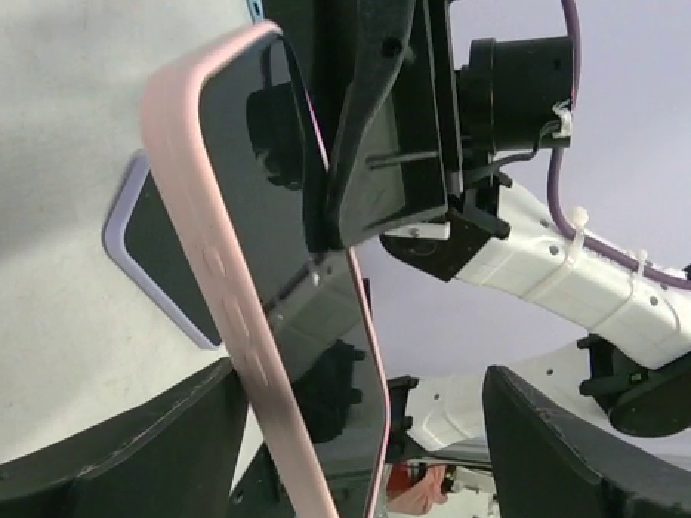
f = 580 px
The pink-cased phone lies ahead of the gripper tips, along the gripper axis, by 0.3 in.
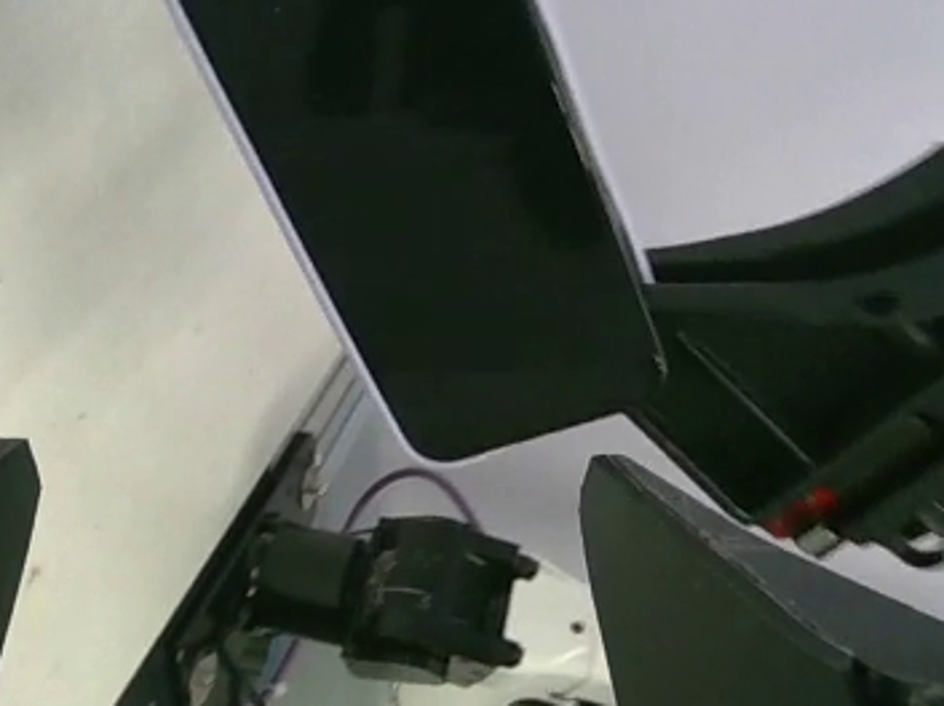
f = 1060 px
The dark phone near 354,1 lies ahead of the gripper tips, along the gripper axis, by 4.5 in.
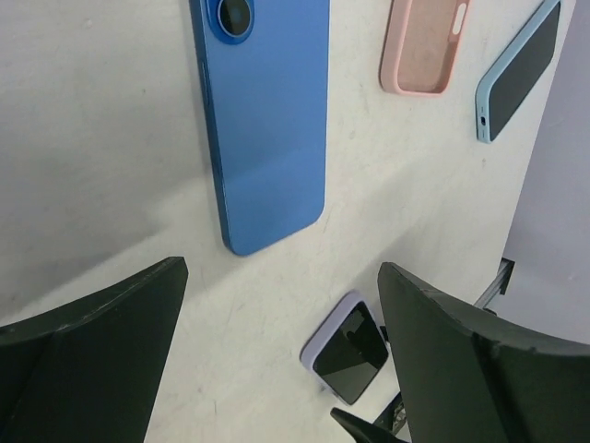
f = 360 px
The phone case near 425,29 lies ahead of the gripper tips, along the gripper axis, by 6.6 in.
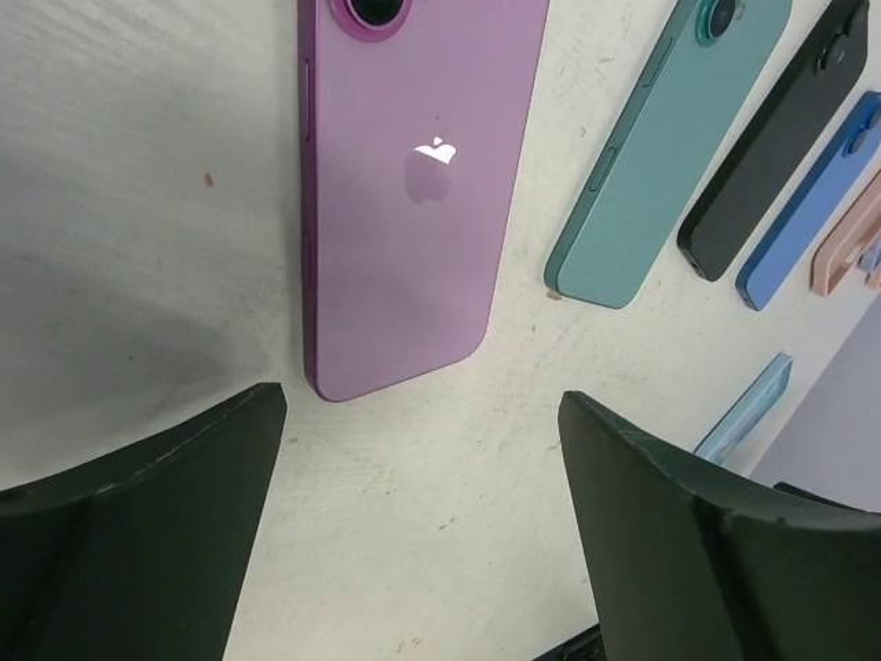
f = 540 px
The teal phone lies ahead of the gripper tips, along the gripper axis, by 5.3 in.
